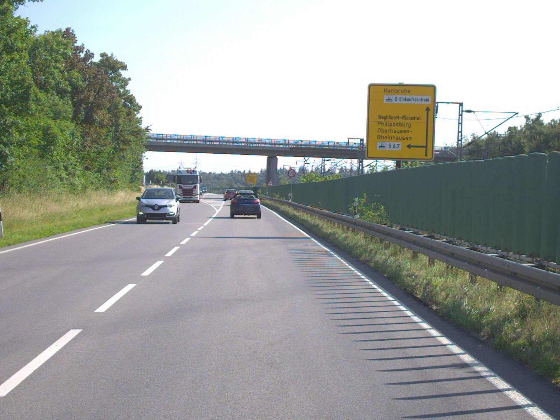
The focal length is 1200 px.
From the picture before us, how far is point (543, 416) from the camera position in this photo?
27.0 ft

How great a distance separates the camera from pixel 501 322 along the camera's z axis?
1328 centimetres

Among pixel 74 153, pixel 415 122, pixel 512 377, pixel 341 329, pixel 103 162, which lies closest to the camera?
pixel 512 377

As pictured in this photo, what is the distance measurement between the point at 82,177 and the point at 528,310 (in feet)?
196

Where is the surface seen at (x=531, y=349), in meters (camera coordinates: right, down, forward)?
(2.33, 1.29, 11.14)

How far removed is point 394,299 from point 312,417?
28.8 feet

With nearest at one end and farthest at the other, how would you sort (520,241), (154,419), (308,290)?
(154,419)
(520,241)
(308,290)

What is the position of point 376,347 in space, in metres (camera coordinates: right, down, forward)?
(0.94, 1.33, 11.71)

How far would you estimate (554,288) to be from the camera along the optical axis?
12.0 meters

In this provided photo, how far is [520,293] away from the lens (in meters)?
15.5

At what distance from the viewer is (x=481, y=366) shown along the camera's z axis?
34.2 ft

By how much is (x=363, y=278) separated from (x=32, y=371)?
1100cm

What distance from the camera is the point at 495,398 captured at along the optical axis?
29.5 ft

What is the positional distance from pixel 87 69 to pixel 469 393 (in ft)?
221

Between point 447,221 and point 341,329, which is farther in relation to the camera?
point 447,221

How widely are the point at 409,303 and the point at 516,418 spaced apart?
7.93 m

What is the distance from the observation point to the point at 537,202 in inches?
543

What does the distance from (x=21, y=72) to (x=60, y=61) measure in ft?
68.1

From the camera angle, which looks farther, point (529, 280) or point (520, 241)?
point (520, 241)

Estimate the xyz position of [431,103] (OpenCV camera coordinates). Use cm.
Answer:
(501, -350, 3970)

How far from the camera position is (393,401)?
8.67m

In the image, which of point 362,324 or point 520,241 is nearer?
point 362,324

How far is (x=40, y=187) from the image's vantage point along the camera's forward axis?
56.2 meters
